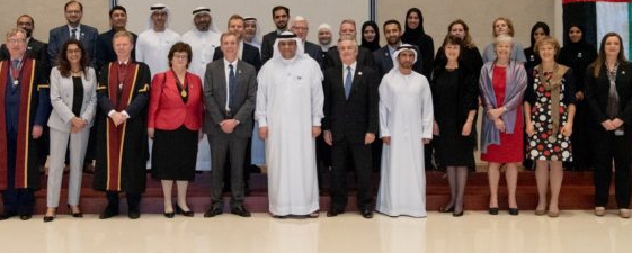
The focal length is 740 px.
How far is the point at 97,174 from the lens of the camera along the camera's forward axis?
5458mm

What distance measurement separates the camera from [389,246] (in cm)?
484

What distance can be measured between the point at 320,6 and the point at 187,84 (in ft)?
9.54

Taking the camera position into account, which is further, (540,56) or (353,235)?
(540,56)

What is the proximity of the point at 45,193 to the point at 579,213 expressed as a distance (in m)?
4.34

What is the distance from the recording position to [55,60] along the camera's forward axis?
19.4 feet

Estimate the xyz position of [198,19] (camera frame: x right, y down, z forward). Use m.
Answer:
(-1.02, -0.93, 6.32)

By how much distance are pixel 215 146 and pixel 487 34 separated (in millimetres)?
4442

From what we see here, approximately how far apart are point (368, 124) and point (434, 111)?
0.59m

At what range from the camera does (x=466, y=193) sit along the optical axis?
651 centimetres

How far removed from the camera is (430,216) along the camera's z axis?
599 cm

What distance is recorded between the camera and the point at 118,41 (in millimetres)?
5491

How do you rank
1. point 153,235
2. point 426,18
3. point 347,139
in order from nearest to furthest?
point 153,235 < point 347,139 < point 426,18

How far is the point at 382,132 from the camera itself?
19.4 feet

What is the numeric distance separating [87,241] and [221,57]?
6.64 ft

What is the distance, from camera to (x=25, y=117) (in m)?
5.35

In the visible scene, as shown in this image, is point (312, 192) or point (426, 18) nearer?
point (312, 192)

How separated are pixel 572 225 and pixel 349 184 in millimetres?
1789

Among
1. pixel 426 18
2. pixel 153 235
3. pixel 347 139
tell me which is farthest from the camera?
pixel 426 18

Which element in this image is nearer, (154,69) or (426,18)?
(154,69)

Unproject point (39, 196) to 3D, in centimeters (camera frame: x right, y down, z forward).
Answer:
(-223, 57, 580)

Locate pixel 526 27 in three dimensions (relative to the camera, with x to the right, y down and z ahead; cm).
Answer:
(247, -118, 897)

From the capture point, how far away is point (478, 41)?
29.4 feet
